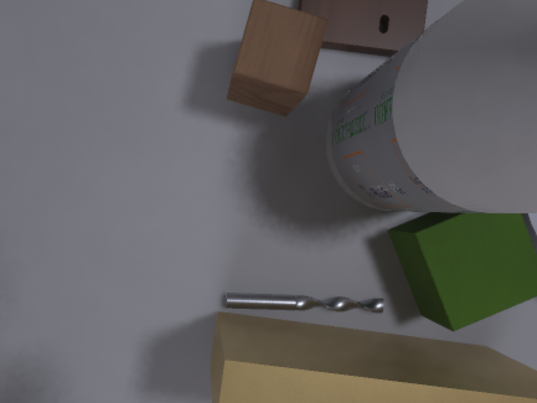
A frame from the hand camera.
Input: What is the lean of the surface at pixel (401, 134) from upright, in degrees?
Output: 0
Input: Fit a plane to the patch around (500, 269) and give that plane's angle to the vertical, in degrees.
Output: 90
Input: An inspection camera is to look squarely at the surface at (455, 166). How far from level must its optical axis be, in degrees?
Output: 27
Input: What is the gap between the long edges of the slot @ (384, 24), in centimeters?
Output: 0.4
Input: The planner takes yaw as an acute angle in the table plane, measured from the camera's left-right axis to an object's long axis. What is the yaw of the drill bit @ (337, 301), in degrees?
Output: 2
